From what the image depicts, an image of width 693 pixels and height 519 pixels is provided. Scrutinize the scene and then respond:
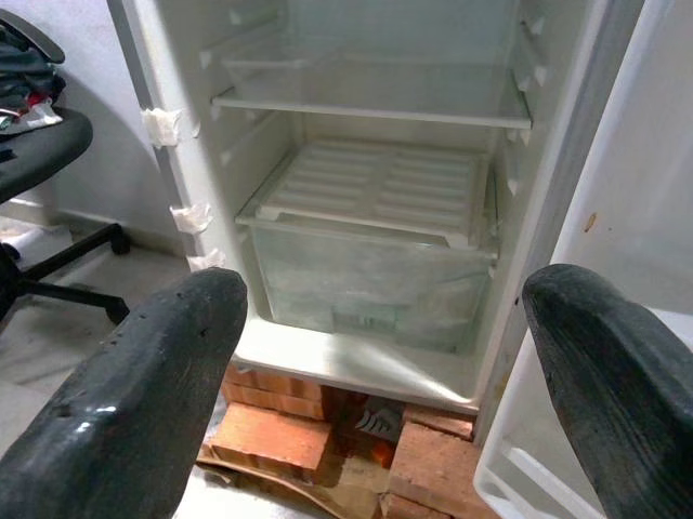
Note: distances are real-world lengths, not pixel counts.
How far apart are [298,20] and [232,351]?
28.66 inches

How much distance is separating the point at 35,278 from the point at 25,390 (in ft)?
1.048

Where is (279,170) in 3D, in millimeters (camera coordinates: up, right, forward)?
(143, -107, 732)

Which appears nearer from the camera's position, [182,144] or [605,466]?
[605,466]

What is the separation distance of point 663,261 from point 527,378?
0.144m

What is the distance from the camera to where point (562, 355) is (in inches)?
3.31

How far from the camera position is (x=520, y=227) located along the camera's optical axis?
48.2cm

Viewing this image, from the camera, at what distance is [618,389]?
0.220ft

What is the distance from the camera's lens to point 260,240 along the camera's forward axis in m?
0.658

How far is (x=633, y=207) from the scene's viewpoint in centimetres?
26.4

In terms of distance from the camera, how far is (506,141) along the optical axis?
0.608 metres

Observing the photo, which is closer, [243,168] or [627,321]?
[627,321]

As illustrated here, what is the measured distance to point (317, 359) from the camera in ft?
2.357

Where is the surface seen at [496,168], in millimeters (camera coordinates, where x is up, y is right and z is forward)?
(136, 236, 676)

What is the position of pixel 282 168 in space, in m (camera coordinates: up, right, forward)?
(0.147, -0.104, 0.735)

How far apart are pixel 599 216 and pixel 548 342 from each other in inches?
8.77

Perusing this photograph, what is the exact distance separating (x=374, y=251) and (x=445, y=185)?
152mm

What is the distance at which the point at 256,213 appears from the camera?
25.19 inches

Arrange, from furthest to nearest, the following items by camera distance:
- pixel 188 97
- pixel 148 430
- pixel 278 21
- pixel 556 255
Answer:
pixel 278 21, pixel 188 97, pixel 556 255, pixel 148 430

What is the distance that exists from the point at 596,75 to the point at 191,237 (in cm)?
47.4

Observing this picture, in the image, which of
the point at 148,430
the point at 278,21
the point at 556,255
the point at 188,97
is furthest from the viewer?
the point at 278,21

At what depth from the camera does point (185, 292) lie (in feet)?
0.256

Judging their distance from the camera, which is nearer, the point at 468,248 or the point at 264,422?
the point at 468,248
